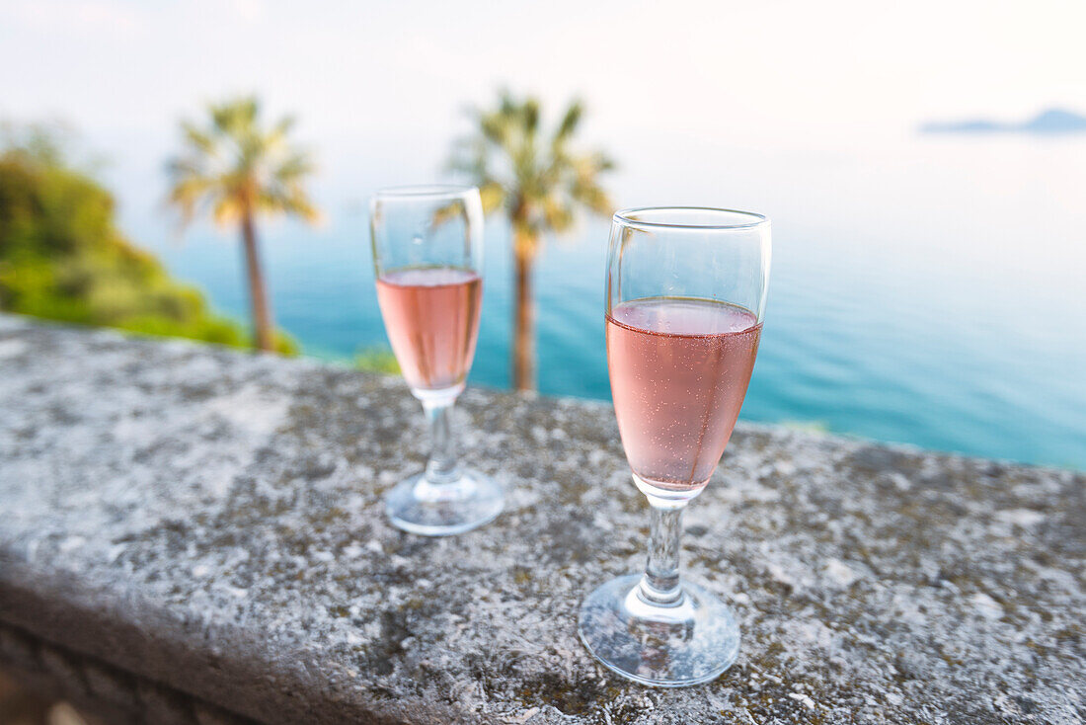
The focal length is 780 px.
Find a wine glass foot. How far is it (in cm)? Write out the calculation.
Position in the image: (659, 635)
Edge pixels: (578, 620), (738, 649)
Size in pixels = sqrt((738 - 578)**2 + (649 - 620)**2) = 163 px
Physical size ~ 6.0 cm
Depth = focal length * physical size / size in pixels = 780 * 6.0 / 163 = 28.7 cm
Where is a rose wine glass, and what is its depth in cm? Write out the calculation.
Position in the image: (675, 420)
Edge pixels: (653, 684), (692, 211)
Size in pixels = sqrt((692 - 653)**2 + (684 - 211)**2) = 475 px
Physical size ~ 16.7 cm
Depth = focal length * physical size / size in pixels = 780 * 16.7 / 475 = 27.4 cm
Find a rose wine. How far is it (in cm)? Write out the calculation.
Position in the image: (679, 384)
Edge pixels: (668, 488), (687, 299)
Size in pixels = sqrt((687 - 668)**2 + (488 - 299)**2) = 190 px
Physical size ~ 6.7 cm
Depth = focal length * physical size / size in pixels = 780 * 6.7 / 190 = 27.5 cm
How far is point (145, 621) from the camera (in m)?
0.297
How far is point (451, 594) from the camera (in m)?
0.298
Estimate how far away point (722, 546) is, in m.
0.314
